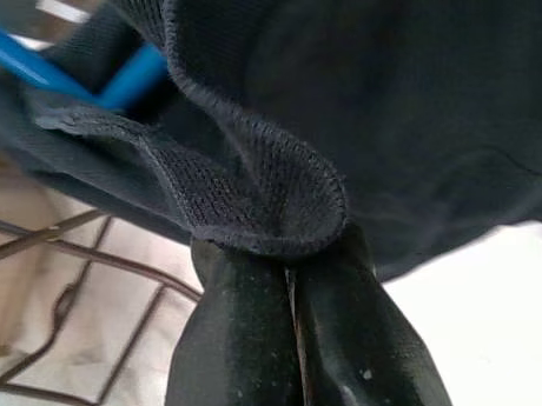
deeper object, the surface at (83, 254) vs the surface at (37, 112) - the surface at (83, 254)
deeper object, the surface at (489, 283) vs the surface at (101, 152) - the surface at (489, 283)
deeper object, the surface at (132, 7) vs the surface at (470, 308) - the surface at (470, 308)
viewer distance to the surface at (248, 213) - 0.07 m
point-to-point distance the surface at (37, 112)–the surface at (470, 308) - 0.72 m
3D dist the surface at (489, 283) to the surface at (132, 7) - 0.72 m
